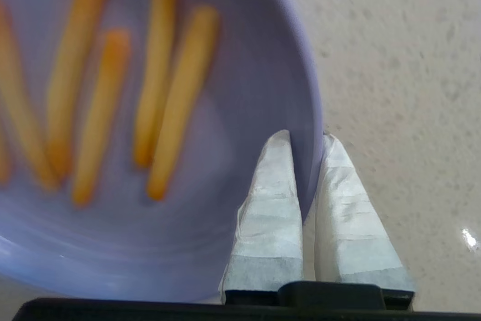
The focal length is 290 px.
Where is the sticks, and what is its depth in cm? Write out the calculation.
Pixel: (178, 98)
Edge pixels: (167, 98), (194, 106)
Apparent size = √((194 − 167)² + (106 − 98)²) = 28 px
Real size ≈ 1.3 cm
Depth = focal length × real size ÷ apparent size = 290 × 1.3 ÷ 28 = 13.5 cm
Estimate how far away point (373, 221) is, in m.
0.086
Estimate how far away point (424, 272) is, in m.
0.186
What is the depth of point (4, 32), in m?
0.122
